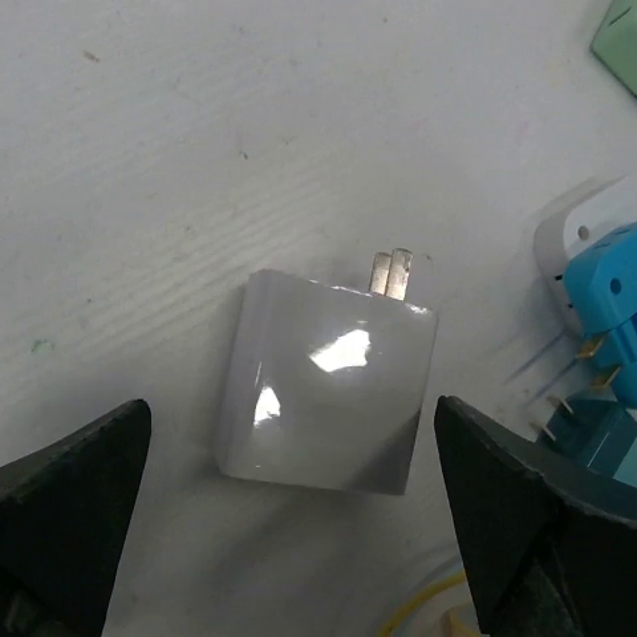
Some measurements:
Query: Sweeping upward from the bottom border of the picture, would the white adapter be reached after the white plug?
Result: yes
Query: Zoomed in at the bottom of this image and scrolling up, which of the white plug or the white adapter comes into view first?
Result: the white plug
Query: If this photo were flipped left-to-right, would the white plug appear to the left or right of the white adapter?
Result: right
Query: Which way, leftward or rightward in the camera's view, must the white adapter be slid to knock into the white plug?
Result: leftward
